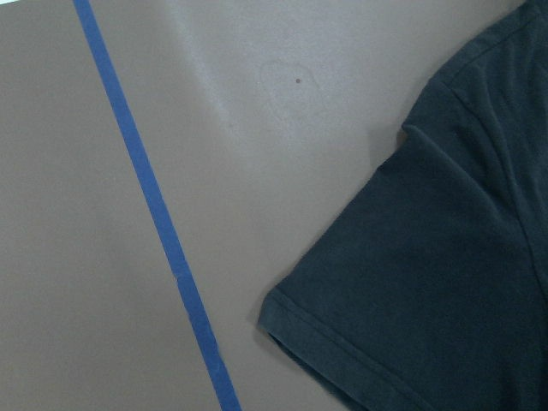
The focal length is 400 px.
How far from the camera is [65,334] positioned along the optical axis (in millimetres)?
220

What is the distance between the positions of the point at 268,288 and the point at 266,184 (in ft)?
0.22

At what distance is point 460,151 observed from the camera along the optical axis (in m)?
0.28

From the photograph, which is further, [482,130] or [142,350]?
[482,130]

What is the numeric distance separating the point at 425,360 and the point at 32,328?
0.23 meters

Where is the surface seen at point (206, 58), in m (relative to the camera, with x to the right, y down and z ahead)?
(-0.047, -0.103, 0.275)

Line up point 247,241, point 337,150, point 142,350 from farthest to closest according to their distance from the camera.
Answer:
point 337,150, point 247,241, point 142,350

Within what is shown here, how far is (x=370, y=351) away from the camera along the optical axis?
0.789ft

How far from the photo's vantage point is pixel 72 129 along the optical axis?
9.81 inches

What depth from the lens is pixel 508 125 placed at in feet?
0.96

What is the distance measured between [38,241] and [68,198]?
0.03 m

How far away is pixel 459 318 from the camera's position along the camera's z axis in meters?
0.25

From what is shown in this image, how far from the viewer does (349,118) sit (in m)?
0.28

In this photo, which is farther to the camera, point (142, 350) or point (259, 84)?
point (259, 84)

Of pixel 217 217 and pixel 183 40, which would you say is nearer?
pixel 217 217

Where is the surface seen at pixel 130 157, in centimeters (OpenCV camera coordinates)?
(-9.0, -3.1, 25.0)

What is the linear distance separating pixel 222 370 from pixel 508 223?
0.688 ft

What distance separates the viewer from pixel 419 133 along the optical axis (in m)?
0.27

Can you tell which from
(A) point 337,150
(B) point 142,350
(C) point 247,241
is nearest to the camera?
(B) point 142,350

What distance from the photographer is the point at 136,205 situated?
0.24m

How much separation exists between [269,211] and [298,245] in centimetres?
2.8

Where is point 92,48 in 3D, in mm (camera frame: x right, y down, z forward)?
(-121, -106, 265)

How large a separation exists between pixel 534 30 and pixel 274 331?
0.31 meters
